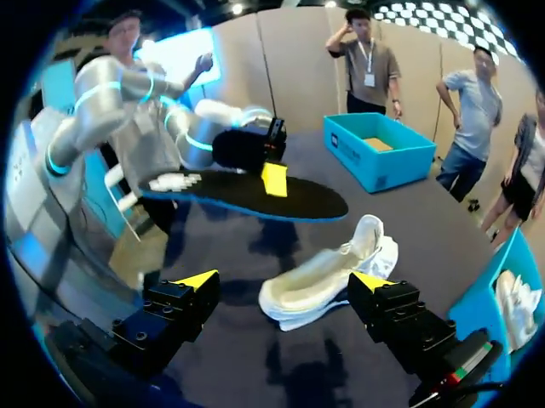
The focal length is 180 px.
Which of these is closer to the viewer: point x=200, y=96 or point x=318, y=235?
point x=318, y=235
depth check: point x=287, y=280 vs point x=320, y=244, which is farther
point x=320, y=244
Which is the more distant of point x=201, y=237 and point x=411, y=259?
point x=201, y=237
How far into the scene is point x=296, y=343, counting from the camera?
25.6 centimeters
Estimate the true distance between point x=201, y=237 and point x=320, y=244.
32.7 centimeters
